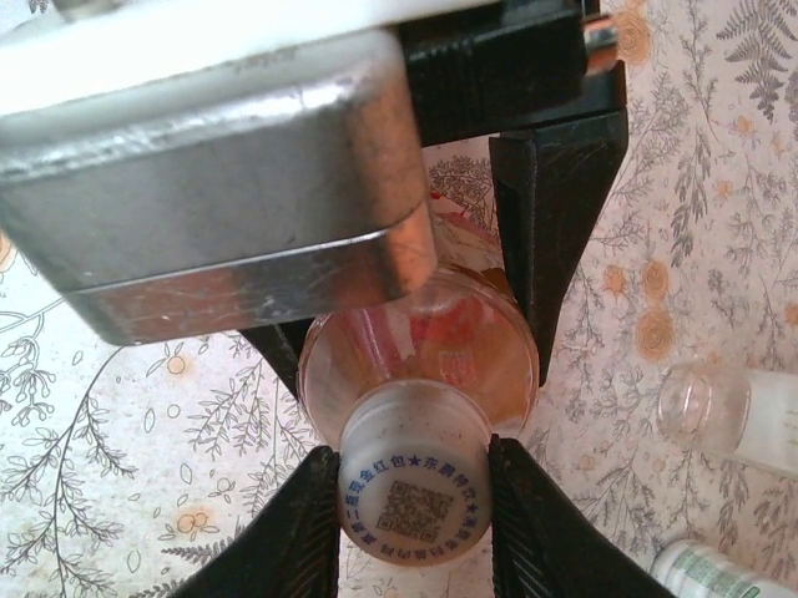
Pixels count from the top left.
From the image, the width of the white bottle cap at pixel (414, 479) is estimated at 2.7 cm.
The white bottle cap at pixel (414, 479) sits 8.6 cm from the camera.
